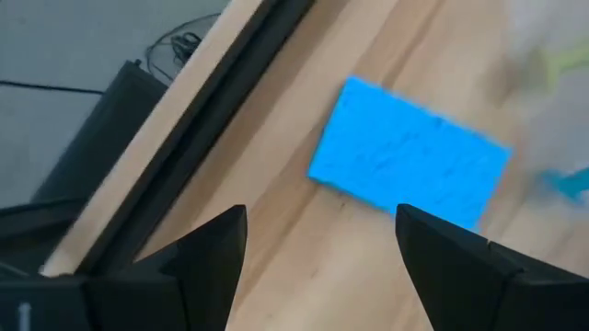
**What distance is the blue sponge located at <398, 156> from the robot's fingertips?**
That's about 0.080 meters.

